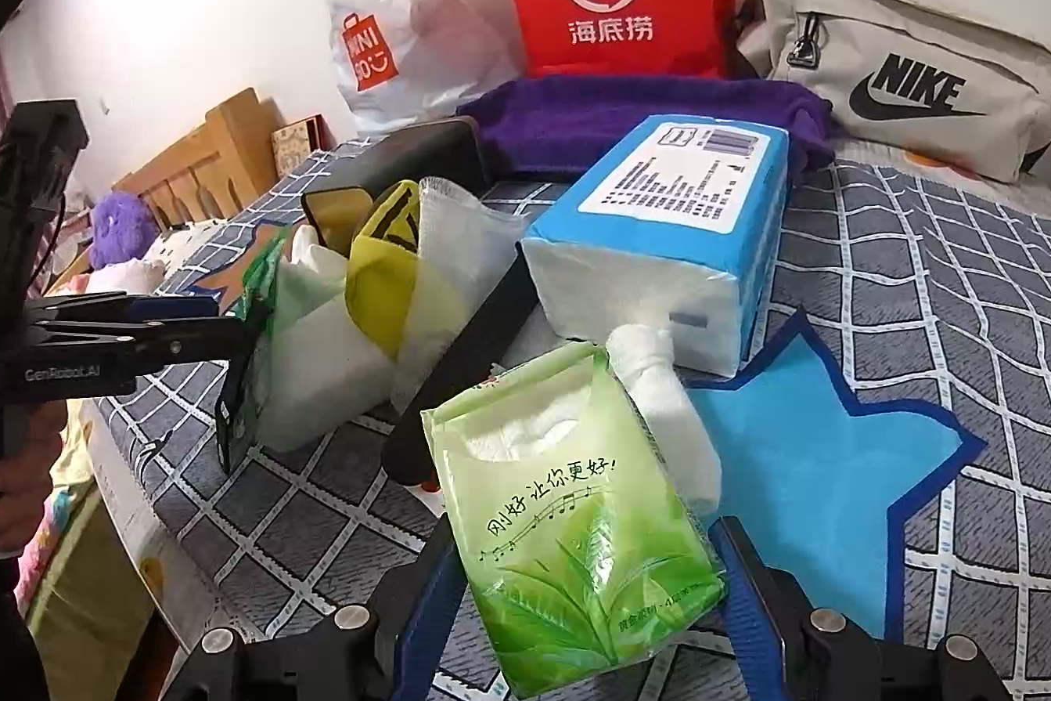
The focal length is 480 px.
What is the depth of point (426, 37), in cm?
40.2
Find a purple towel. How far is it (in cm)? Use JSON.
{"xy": [552, 124], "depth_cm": 43.5}
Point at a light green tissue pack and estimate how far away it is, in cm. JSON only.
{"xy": [587, 561], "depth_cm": 9.5}
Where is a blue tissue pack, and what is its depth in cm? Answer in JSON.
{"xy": [665, 236], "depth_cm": 16.8}
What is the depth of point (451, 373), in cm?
18.5
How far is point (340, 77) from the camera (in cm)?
48.4
